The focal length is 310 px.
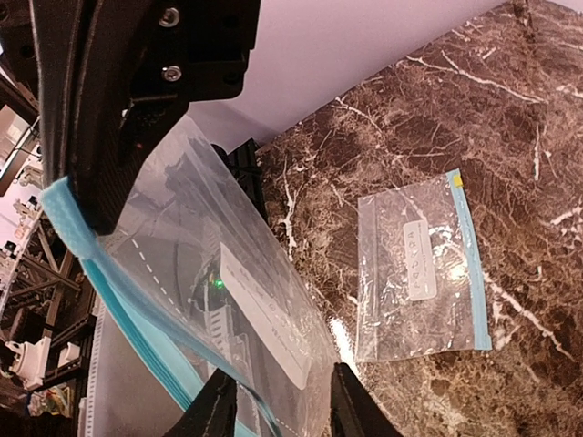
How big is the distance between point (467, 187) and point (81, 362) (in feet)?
2.489

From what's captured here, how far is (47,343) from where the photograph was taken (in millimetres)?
678

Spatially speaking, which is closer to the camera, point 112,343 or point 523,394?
point 523,394

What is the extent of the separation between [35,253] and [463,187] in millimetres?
4114

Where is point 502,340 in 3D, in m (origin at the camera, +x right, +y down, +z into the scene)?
(0.184, 0.102, 0.204)

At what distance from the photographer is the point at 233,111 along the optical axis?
59.0 centimetres

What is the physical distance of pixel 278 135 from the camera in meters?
0.638

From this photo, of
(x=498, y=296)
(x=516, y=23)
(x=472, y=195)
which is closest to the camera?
(x=498, y=296)

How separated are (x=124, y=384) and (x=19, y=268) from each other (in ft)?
10.707

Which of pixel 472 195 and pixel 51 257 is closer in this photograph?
pixel 472 195

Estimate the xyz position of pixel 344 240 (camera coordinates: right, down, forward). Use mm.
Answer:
(73, 25, 363)

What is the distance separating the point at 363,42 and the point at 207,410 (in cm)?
59.7

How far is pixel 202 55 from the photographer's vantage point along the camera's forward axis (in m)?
0.102

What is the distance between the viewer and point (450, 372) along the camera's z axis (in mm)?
217

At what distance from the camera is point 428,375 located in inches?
8.95

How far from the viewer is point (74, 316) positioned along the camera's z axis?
8.682 feet

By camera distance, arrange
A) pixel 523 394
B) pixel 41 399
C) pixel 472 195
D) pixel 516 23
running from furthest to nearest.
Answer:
pixel 41 399, pixel 516 23, pixel 472 195, pixel 523 394

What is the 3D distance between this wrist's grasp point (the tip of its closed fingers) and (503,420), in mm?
216

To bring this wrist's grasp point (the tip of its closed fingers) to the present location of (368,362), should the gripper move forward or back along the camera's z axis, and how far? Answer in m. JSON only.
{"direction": "forward", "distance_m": 0.173}

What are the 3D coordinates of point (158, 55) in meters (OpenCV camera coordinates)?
(-0.041, -0.054, 0.088)

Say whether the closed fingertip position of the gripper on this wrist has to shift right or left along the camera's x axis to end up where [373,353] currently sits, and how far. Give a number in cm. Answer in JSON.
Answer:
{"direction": "right", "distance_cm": 8.5}

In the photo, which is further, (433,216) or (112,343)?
(112,343)

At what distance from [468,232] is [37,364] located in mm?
1012

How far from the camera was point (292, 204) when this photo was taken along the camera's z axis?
452mm

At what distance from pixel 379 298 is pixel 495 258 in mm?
122

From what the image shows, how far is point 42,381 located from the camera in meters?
0.591

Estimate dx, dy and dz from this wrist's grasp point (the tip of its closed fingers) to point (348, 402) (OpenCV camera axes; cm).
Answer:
(1.6, -0.5, -2.4)
